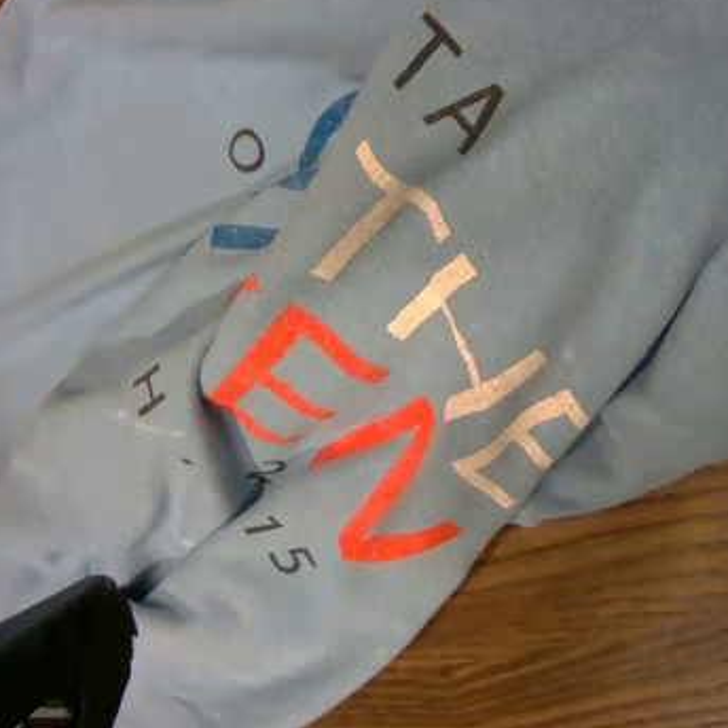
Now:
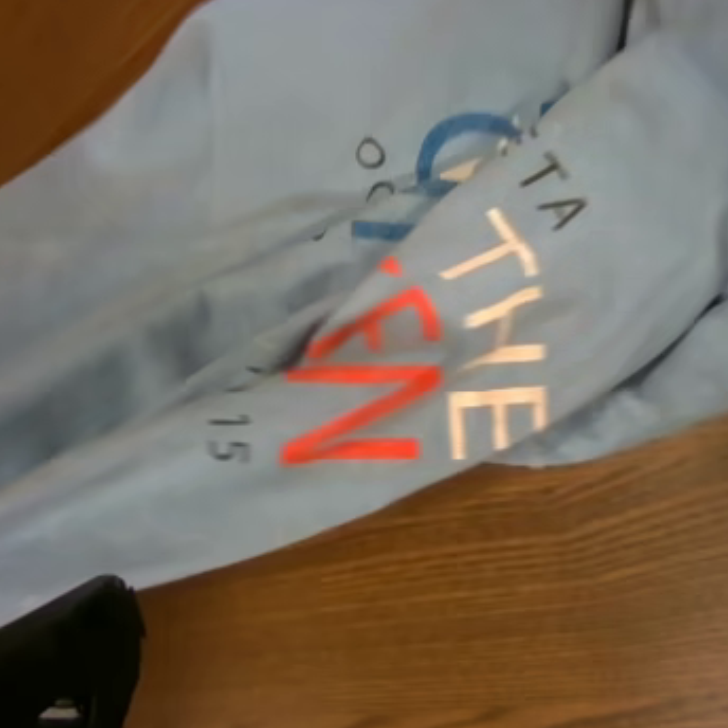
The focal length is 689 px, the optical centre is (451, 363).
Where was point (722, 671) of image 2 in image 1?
out of view
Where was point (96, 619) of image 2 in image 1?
on the gripper
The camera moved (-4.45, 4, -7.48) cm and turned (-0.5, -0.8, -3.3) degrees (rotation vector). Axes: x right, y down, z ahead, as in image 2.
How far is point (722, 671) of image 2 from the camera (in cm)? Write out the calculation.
Match in image 1: out of view, so can't triangulate
Estimated depth ≈ 25.6 cm
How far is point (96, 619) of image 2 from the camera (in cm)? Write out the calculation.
Match in image 1: it moves with the camera, so can't triangulate
Estimated depth ≈ 8.4 cm
